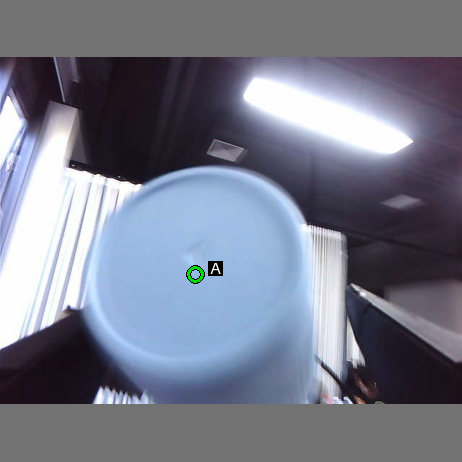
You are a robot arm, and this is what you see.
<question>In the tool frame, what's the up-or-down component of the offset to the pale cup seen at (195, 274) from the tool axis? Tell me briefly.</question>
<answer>A correction of 1.2 in up.</answer>
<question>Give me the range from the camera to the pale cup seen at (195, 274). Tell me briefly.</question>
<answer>Somewhere near 3.4 in.</answer>
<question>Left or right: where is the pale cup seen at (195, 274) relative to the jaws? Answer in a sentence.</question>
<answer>I'm going with left.</answer>
